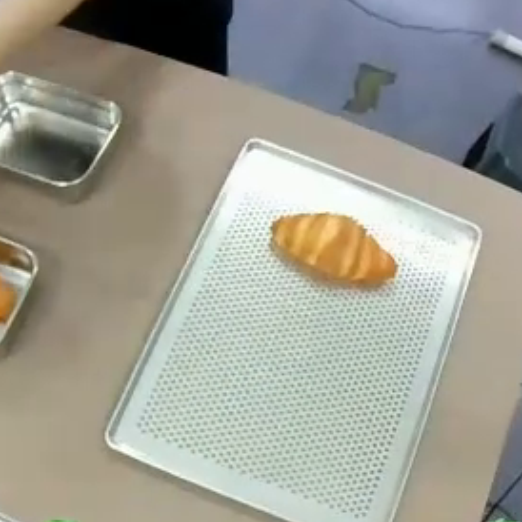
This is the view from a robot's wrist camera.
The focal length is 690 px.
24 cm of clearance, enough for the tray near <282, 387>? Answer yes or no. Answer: no
